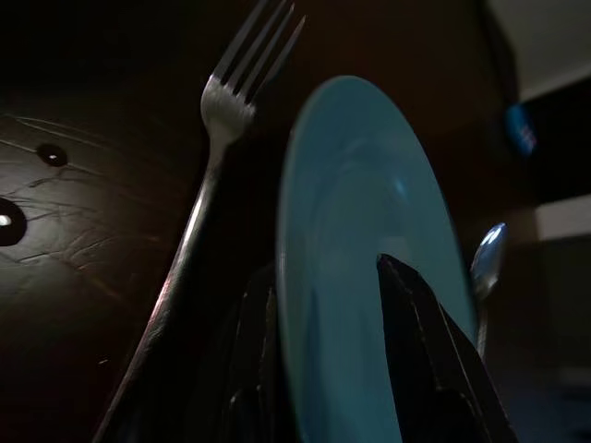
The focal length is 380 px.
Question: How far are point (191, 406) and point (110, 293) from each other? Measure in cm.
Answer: Looks like 5 centimeters.

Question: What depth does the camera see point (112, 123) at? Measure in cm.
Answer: Looks like 11 centimeters.

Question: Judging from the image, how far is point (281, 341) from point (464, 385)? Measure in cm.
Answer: 4 centimeters

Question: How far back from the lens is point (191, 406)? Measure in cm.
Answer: It's roughly 7 centimeters from the lens.

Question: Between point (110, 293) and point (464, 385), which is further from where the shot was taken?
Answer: Looks like point (110, 293).

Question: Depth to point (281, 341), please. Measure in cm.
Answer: 9 centimeters or so.

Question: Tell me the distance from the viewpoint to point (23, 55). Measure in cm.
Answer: The camera is 9 centimeters from point (23, 55).

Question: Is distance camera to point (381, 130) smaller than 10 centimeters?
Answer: no

